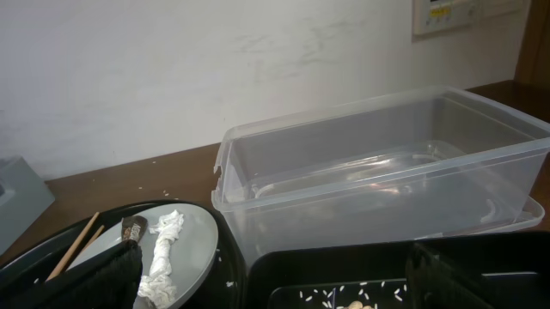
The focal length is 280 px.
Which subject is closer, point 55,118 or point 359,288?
point 359,288

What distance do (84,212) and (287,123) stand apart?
1.307ft

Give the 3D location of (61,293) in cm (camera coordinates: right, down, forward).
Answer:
(-4.6, 3.1, 6.1)

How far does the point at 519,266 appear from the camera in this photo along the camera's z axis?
24.5cm

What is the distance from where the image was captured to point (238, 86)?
584 millimetres

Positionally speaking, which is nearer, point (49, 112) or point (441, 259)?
point (441, 259)

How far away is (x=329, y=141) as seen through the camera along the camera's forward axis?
426 mm

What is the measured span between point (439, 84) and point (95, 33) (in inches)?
28.11

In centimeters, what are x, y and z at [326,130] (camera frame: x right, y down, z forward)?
(8.1, -3.5, 41.7)

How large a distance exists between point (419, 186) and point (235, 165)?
215mm

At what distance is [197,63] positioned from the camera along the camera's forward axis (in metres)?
0.557

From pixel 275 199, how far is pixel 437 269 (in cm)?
17.4

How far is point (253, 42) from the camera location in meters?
0.544

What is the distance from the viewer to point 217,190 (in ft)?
0.879

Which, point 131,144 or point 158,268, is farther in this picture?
point 131,144

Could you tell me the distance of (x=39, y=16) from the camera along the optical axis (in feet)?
1.638

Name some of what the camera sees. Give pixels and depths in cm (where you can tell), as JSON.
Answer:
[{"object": "clear tub", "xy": [379, 172]}, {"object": "white tissue", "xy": [163, 245], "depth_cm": 35.2}, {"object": "plate", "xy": [198, 236], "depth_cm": 36.9}]

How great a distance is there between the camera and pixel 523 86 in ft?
1.915
